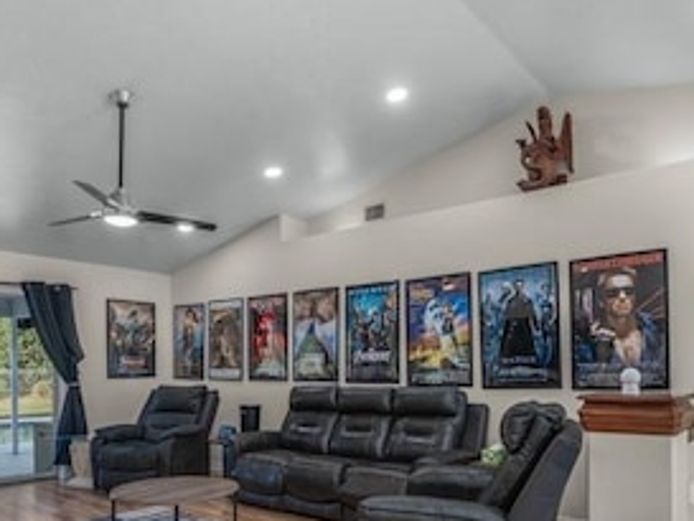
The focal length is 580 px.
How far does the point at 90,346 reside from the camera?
7099mm

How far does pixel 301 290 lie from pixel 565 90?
3.24 metres

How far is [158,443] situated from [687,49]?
5589 millimetres

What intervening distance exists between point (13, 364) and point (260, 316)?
2.88m

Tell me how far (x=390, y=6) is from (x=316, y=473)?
3.48m

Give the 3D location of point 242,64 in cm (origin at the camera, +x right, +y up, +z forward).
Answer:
(-70, 127, 428)

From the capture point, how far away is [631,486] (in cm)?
230

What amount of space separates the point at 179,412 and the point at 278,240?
2310 millimetres

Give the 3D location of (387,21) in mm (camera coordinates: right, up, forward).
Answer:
(277, 1470, 4038)

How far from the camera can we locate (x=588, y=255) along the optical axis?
457 centimetres

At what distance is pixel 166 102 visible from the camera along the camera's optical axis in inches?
178

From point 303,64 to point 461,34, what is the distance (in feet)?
3.63

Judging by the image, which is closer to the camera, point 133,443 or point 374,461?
point 374,461

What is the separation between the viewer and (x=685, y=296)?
4.05 meters

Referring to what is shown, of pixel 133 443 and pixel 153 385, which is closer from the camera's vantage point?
pixel 133 443

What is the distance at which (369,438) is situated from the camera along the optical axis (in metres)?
5.03

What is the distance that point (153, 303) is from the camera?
25.7ft

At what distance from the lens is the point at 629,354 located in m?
4.22

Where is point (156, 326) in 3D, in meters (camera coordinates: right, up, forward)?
(-2.55, -0.99, 7.84)

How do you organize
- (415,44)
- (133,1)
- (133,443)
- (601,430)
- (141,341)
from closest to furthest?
(601,430)
(133,1)
(415,44)
(133,443)
(141,341)

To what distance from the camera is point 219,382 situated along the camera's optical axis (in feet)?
23.2

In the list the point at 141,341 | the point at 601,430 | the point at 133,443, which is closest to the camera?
the point at 601,430
